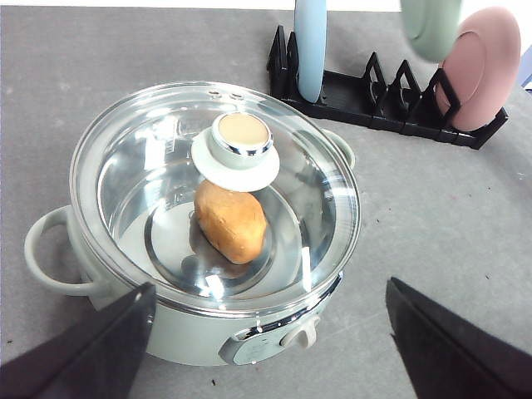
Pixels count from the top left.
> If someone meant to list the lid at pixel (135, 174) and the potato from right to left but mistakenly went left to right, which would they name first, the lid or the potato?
the lid
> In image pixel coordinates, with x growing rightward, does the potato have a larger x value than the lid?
yes
